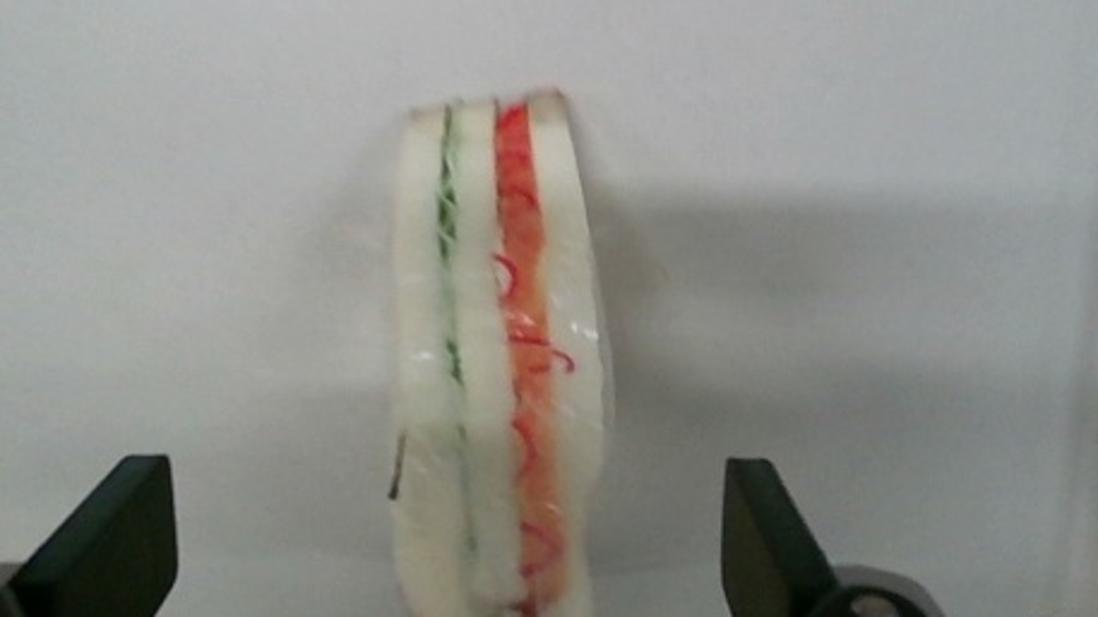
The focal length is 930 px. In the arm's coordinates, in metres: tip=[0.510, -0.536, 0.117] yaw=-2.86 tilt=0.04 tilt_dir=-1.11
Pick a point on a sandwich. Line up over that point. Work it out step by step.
Sandwich: pixel (500, 387)
Spot straight below the gripper: (474, 362)
Gap right in the image: about 0.007 m
Gap up in the image: about -0.006 m
Image right, in the arm's axes = (cos(yaw), sin(yaw)) = (cos(-2.86), sin(-2.86)) = (-0.961, -0.278)
Image up, in the arm's axes = (-sin(yaw), cos(yaw)) = (0.278, -0.961)
Move = gap right * image right + gap up * image up = 0.007 * (-0.961, -0.278) + (-0.006) * (0.278, -0.961) = (-0.008, 0.004) m
Goal = tip + move = (0.510, -0.536) + (-0.008, 0.004) = (0.502, -0.532) m
Length of the move = sqrt((-0.008)^2 + 0.004^2) = 0.009 m
Lined up already (within 0.02 m)? 0.009 < 0.02, so yes
